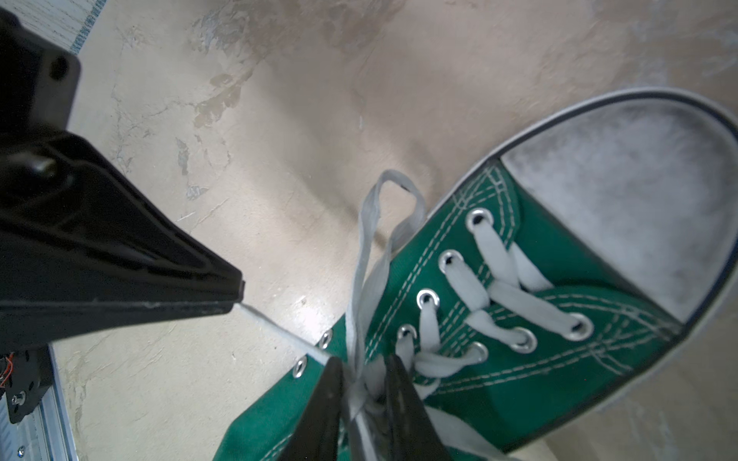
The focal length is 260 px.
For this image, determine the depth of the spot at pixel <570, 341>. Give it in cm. 8.7 cm.
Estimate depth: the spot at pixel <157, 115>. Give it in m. 0.266 m.
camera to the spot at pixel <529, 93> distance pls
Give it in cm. 13.2 cm.
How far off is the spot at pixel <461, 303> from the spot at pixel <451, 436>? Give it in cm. 4.2 cm.
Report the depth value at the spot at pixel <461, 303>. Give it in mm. 95 mm.
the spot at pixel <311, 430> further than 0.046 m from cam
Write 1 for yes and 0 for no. 1
